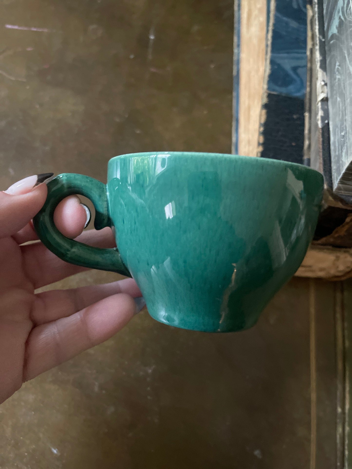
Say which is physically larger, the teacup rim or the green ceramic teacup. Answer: In real life, the green ceramic teacup.
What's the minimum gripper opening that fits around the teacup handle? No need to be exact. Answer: It's about 3 cm across.
